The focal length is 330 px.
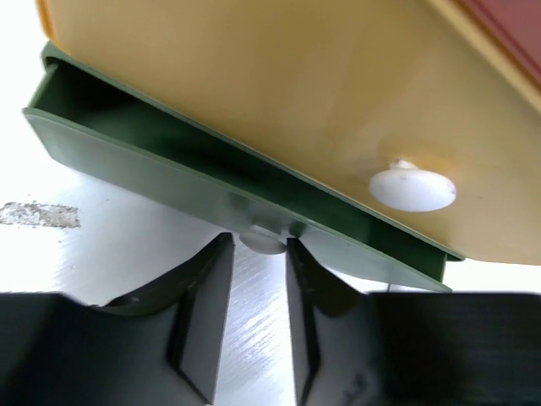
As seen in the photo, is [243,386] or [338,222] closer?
[338,222]

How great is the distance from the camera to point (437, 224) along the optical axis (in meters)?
0.118

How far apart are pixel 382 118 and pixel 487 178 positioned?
0.032m

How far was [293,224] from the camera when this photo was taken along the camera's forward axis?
129mm

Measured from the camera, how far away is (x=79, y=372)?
1.53 inches

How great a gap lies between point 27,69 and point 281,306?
171mm

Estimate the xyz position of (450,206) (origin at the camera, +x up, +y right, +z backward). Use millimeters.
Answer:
(0, 54, -99)

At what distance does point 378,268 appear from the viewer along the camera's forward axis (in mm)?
164

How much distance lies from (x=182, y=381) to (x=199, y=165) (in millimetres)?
73

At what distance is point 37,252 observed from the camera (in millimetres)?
140

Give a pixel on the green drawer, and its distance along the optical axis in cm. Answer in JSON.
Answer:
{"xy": [127, 165], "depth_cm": 11.4}

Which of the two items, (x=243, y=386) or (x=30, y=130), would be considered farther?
(x=243, y=386)

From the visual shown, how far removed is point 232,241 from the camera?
0.150 m

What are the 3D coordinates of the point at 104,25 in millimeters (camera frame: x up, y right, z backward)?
(36, -33, -65)

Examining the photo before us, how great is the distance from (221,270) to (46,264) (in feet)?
0.266

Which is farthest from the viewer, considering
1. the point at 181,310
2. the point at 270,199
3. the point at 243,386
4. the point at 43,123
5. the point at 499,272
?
the point at 499,272

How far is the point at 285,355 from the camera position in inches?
7.54

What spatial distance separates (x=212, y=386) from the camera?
0.106 meters
